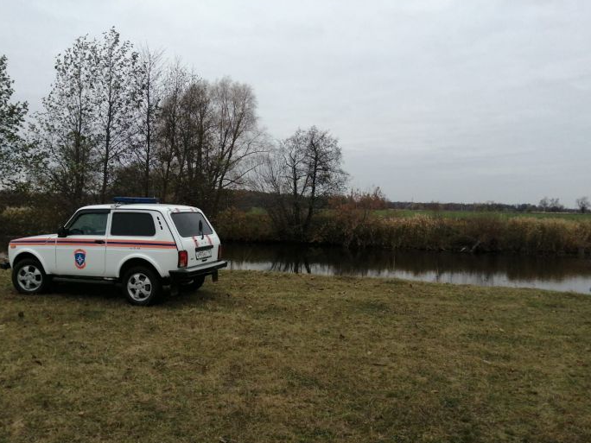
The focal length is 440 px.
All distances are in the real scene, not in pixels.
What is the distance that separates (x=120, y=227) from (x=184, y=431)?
16.7ft

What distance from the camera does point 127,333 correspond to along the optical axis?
6259 millimetres

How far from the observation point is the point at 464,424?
12.7 feet

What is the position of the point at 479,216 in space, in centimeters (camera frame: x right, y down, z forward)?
(1444, -40, 3460)

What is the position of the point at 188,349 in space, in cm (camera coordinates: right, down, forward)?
(-137, 164, 564)

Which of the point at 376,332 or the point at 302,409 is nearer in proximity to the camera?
the point at 302,409

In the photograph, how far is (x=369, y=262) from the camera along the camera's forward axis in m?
26.3

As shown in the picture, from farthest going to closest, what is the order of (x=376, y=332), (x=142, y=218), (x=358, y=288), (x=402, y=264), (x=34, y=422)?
(x=402, y=264) → (x=358, y=288) → (x=142, y=218) → (x=376, y=332) → (x=34, y=422)

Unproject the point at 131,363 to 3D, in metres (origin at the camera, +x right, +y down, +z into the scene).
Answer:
(-1.90, 1.65, 5.09)

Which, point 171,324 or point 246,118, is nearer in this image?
point 171,324

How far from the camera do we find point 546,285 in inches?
741

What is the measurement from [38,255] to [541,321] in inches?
361

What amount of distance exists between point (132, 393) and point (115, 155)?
14.1 metres

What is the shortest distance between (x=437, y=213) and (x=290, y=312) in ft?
102

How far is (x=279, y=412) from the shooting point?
3989 mm

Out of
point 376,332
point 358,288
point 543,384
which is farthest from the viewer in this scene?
point 358,288

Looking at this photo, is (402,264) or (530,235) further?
(530,235)

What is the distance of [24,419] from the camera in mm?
3748

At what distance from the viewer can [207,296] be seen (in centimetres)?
893

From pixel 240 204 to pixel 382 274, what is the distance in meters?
15.9

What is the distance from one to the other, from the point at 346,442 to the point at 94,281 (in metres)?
6.11

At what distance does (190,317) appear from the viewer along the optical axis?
284 inches

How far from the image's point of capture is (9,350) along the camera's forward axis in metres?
5.44
